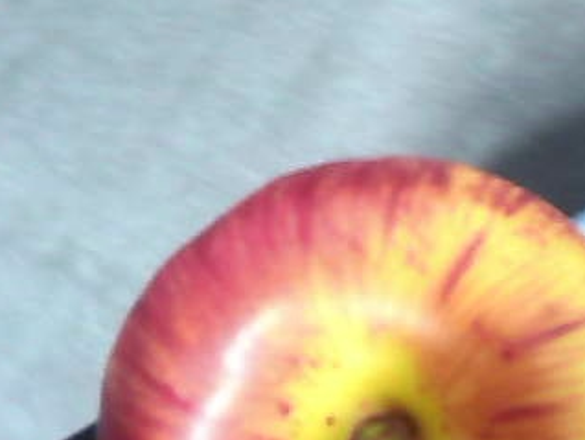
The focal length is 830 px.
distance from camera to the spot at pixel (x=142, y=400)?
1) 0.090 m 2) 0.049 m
1

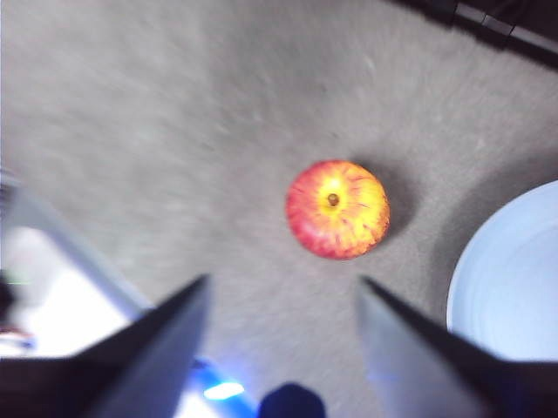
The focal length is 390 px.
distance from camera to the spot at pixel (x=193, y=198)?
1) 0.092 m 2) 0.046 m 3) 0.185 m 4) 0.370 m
4

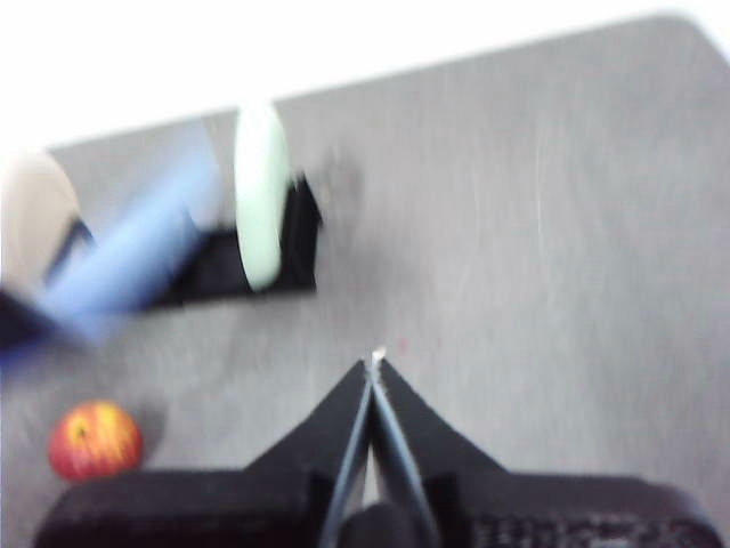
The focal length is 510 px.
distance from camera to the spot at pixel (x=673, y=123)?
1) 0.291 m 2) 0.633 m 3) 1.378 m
2

